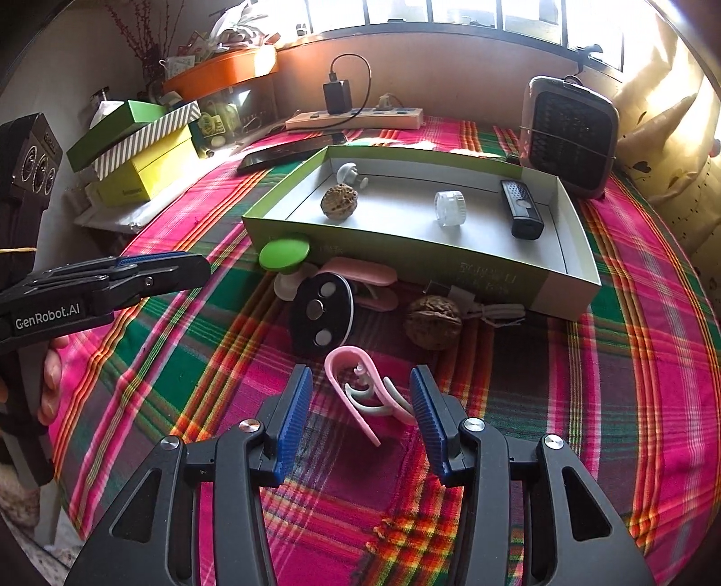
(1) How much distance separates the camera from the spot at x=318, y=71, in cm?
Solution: 47.7
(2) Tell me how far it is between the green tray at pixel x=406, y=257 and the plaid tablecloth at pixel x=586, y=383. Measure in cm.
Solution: 13.3
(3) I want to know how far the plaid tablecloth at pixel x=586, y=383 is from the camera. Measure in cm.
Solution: 11.4
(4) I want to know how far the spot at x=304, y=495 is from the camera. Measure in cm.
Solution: 10.3
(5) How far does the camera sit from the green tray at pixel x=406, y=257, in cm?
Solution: 15.6
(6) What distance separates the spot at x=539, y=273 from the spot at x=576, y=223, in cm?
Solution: 8.0
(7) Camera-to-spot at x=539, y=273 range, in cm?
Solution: 12.5
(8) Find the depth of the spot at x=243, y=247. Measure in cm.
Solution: 22.3
